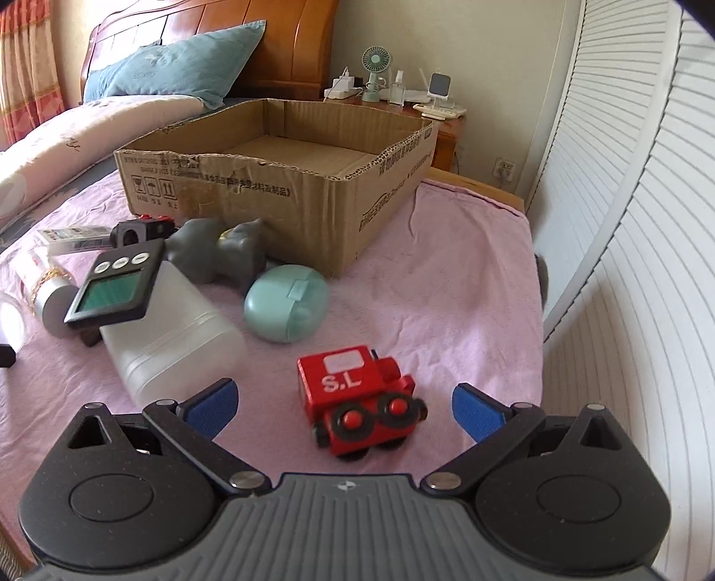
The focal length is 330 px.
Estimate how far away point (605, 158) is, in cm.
49.4
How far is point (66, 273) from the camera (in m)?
0.182
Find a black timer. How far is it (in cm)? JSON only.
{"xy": [115, 293], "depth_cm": 14.5}
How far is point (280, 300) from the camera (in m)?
0.192
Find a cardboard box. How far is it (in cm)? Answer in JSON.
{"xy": [284, 174], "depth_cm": 18.7}
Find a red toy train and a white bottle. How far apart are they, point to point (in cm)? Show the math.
Red toy train: pixel (358, 402), depth ≈ 14.3 cm
White bottle: pixel (170, 354), depth ≈ 13.4 cm
Offset across the image ≈ 8.7 cm
Depth offset = 14.3 − 13.4 = 0.9 cm
Straight-line distance = √(offset across the image² + depth offset²) = √(8.7² + 0.9²) = 8.7 cm
